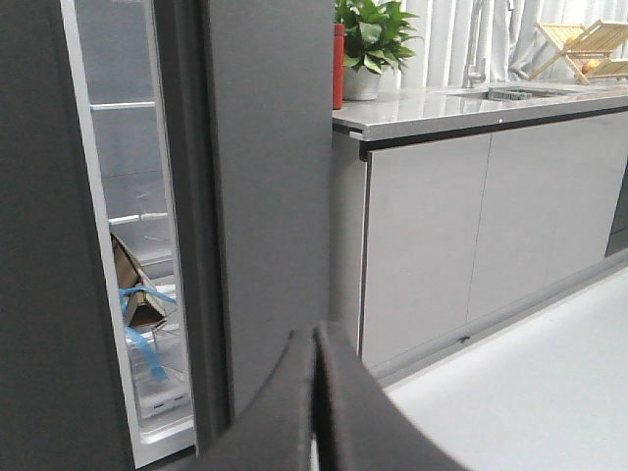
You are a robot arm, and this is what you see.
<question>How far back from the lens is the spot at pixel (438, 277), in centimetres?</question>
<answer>approx. 148.1 cm</answer>
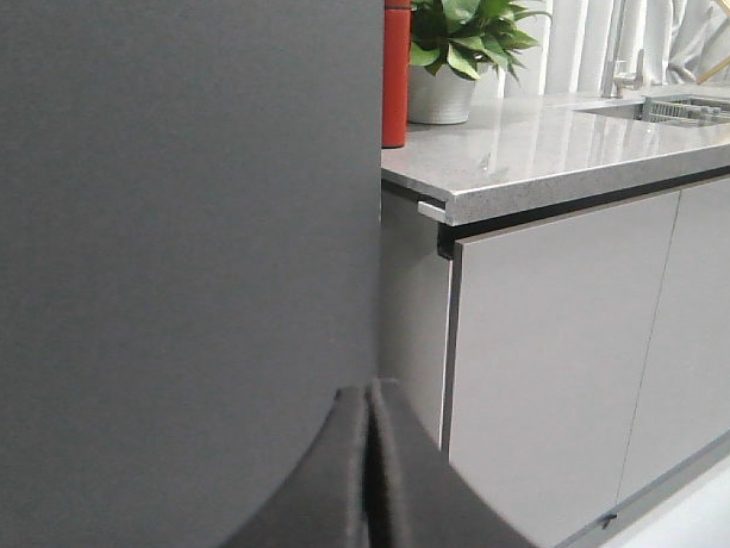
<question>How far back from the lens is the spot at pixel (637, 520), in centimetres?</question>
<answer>approx. 144.7 cm</answer>
